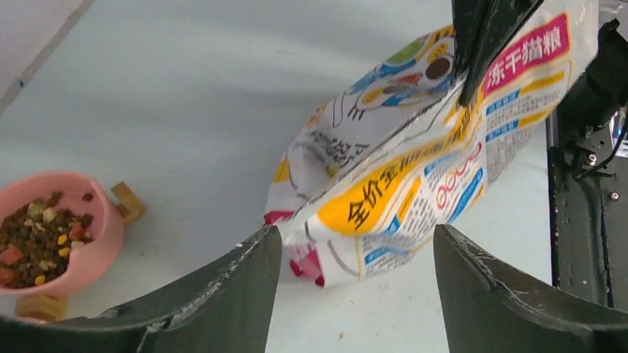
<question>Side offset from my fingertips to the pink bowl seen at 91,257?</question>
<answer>left: 254 mm</answer>
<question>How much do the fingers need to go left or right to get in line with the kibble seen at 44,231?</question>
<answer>left: 314 mm</answer>
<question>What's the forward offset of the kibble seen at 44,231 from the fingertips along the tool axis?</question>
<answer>about 139 mm</answer>
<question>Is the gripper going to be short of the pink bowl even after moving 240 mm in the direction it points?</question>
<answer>no</answer>
